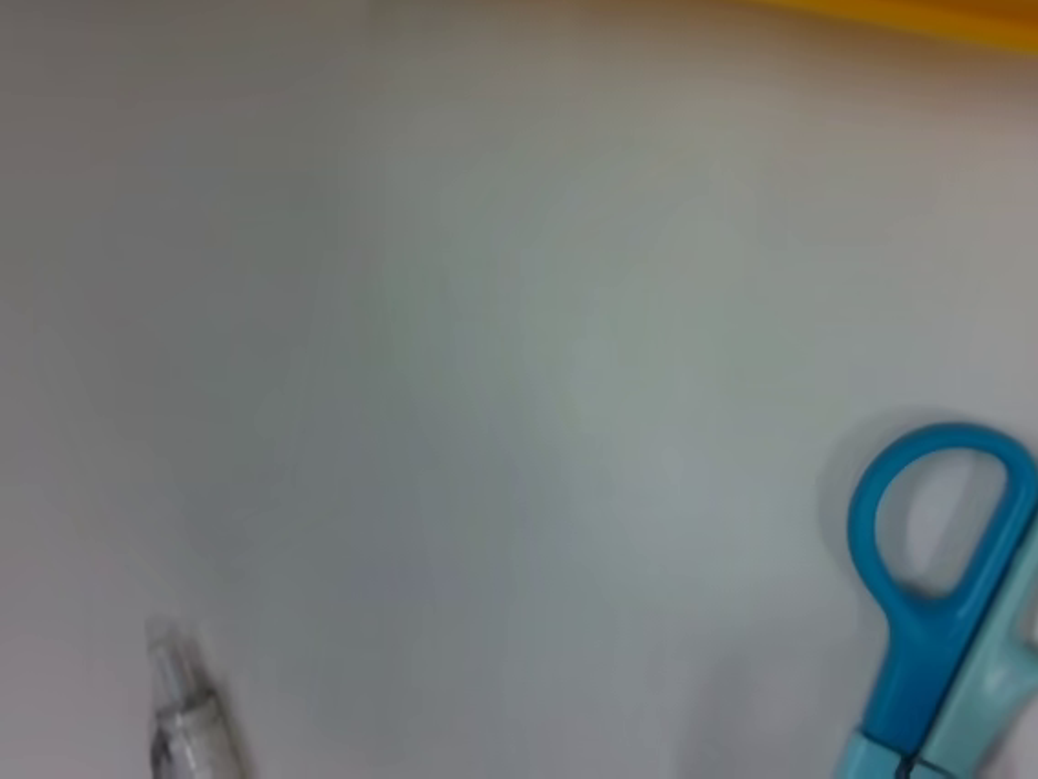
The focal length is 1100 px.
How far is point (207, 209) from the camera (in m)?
0.206
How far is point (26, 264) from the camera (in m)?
0.209
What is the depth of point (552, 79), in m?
0.199
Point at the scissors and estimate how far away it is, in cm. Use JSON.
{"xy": [960, 673], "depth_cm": 18.6}
